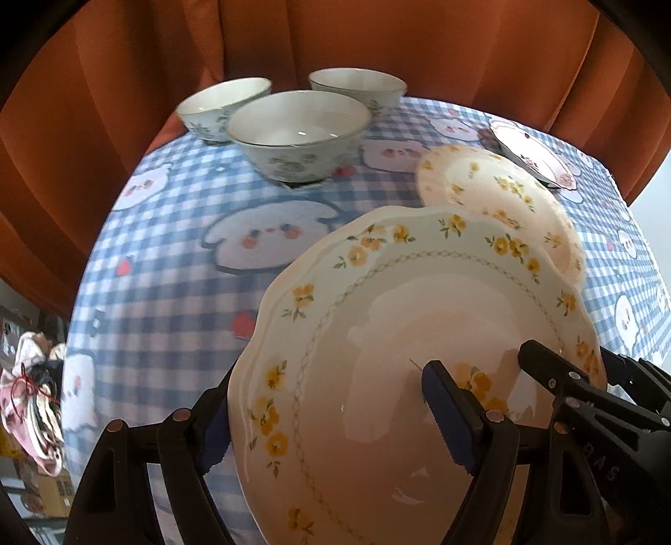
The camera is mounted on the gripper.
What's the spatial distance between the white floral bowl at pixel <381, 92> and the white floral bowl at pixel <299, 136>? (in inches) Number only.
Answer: 4
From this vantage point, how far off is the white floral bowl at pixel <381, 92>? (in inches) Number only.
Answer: 9
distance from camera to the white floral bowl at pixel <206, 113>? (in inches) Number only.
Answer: 8
